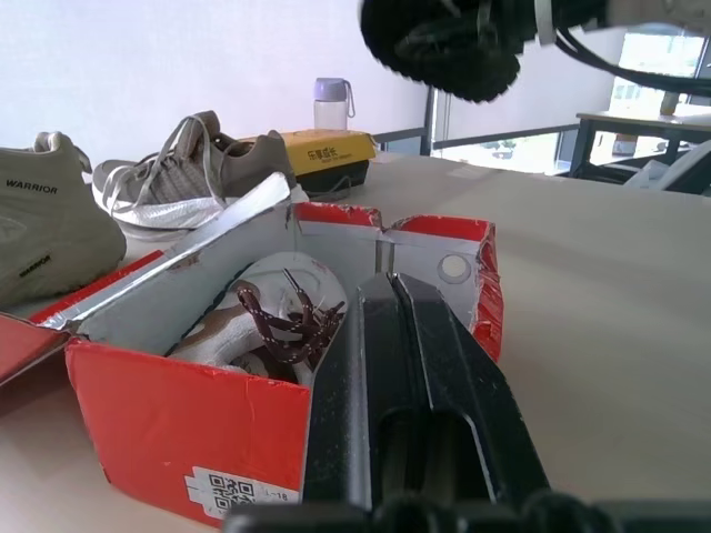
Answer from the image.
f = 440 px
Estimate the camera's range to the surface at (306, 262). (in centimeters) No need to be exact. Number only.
26
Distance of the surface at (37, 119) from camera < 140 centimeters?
yes
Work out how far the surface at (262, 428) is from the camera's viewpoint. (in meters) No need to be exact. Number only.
0.14
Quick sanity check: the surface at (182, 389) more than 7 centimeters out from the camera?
yes
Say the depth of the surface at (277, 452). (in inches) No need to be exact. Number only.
6
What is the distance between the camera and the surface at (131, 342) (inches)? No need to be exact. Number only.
7
